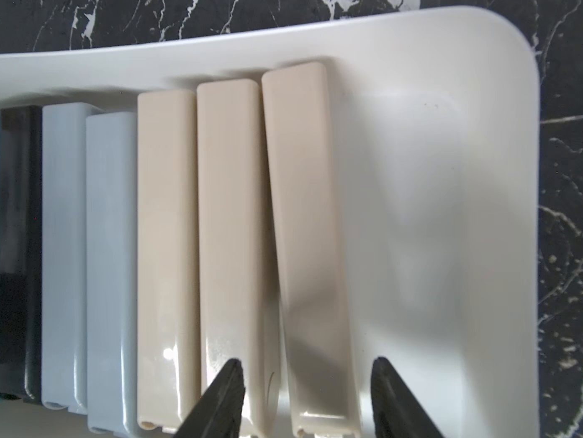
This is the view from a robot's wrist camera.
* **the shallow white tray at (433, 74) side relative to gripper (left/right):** right
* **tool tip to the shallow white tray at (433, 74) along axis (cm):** 8
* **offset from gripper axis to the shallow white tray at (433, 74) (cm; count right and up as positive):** (6, 8)
